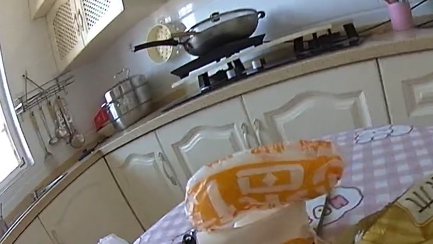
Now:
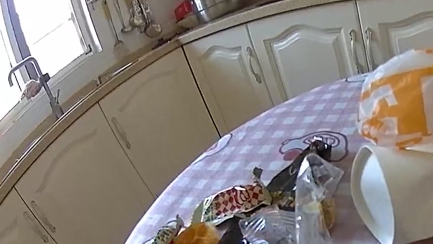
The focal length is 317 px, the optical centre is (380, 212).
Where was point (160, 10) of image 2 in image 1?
[81, 120]
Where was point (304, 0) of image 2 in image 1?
[199, 102]
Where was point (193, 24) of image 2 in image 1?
[112, 132]
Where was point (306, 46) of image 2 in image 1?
[207, 145]
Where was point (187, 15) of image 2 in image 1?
[105, 123]
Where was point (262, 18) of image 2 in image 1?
[167, 124]
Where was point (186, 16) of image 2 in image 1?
[104, 124]
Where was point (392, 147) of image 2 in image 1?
[205, 230]
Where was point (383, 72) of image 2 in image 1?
[190, 184]
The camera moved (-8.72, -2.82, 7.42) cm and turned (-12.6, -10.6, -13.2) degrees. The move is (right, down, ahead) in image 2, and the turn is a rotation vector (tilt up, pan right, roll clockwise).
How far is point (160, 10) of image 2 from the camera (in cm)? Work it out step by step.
In image 1: (81, 120)
Lens distortion: too large to triangulate
Estimated depth ~ 118.7 cm
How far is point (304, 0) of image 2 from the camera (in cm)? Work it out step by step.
In image 1: (199, 102)
Lens distortion: too large to triangulate
Estimated depth ~ 72.2 cm
